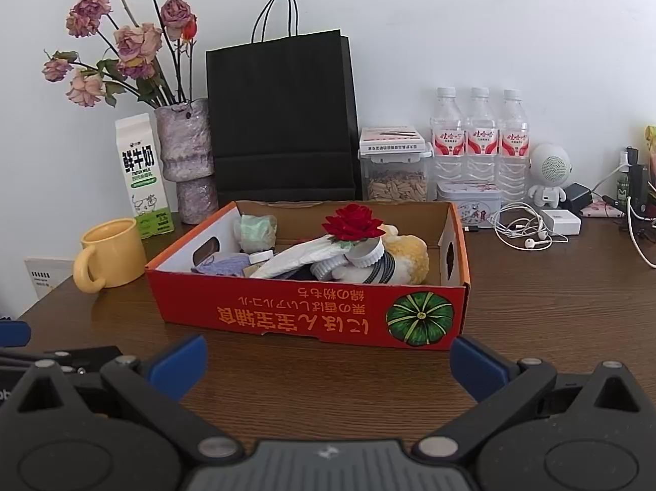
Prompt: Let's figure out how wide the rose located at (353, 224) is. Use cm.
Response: 5.0

